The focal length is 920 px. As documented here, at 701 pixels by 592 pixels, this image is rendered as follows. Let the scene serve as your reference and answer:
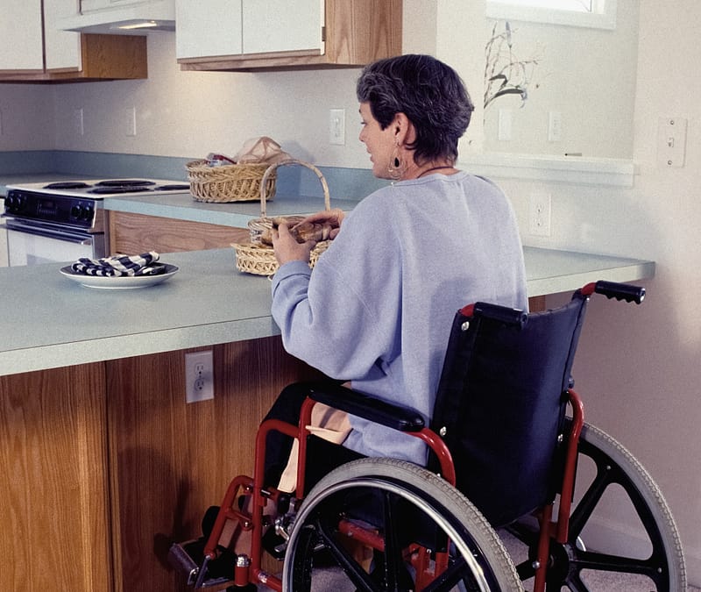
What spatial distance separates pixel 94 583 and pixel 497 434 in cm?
90

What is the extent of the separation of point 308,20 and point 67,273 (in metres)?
1.42

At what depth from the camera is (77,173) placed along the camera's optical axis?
4.73 metres

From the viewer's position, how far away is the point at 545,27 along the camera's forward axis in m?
3.65

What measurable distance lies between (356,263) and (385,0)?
178 centimetres

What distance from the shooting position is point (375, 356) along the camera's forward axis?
1447mm

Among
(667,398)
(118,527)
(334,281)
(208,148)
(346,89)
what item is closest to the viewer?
(334,281)

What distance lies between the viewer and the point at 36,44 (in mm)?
4191

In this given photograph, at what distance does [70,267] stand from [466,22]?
1609mm

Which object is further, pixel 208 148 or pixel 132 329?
pixel 208 148

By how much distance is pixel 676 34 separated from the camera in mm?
2221

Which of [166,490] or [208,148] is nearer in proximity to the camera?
[166,490]

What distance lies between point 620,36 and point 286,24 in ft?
5.28

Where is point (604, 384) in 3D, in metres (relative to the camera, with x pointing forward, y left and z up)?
(2.47, -0.68, -0.24)

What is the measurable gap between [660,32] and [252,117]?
185 centimetres

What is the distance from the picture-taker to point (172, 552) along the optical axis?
1.93 metres

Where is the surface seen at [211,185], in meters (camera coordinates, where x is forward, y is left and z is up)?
(3.21, 0.48, 0.38)

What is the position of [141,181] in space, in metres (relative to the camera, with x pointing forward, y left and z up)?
(4.01, 0.91, 0.50)

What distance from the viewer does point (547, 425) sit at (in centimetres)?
156

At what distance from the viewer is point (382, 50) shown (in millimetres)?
3002

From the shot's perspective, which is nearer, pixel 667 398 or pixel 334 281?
pixel 334 281

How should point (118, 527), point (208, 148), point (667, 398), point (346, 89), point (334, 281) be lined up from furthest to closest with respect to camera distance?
point (208, 148) → point (346, 89) → point (667, 398) → point (118, 527) → point (334, 281)

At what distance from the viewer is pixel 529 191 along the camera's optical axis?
258cm
